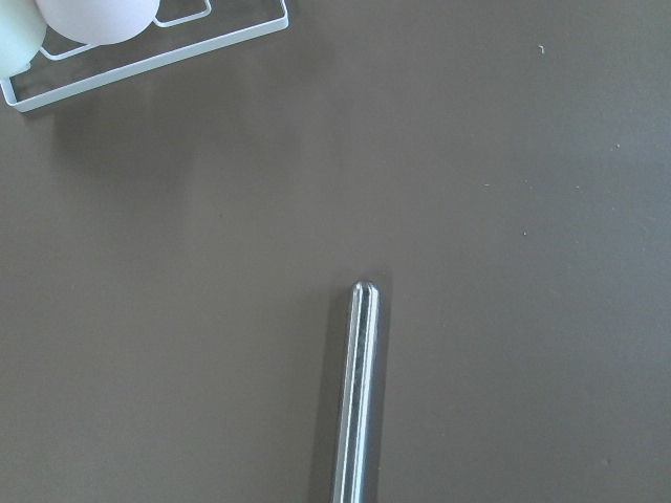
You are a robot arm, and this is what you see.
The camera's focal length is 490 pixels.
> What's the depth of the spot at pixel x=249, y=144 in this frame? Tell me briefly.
Looks like 15.3 inches.
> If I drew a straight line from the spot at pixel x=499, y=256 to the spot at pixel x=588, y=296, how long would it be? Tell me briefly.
Looks like 3.1 inches.
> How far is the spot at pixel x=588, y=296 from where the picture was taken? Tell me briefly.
It's 15.3 inches away.
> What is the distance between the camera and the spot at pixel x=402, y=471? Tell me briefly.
Roughly 14.8 inches from the viewpoint.
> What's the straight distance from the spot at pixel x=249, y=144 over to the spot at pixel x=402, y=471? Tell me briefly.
The distance is about 11.1 inches.
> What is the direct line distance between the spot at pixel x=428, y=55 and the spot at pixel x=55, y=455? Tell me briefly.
Roughly 16.9 inches.
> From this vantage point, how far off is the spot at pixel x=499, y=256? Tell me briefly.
15.3 inches or so.
